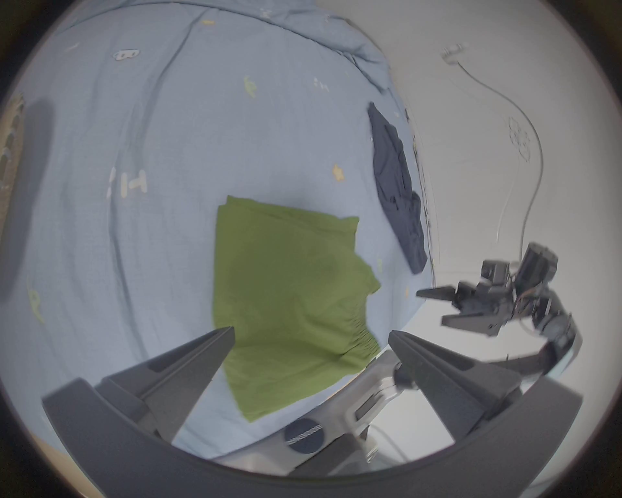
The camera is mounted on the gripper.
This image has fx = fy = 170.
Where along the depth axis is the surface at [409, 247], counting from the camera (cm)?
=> Estimated at 49.2 cm.
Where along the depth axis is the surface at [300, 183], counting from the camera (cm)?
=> Estimated at 25.8 cm.
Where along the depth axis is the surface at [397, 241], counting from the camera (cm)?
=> Estimated at 47.8 cm.
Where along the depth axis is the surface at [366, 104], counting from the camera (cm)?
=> Estimated at 43.5 cm.
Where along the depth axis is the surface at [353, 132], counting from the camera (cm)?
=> Estimated at 36.8 cm.
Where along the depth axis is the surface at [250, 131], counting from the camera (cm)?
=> Estimated at 20.5 cm.
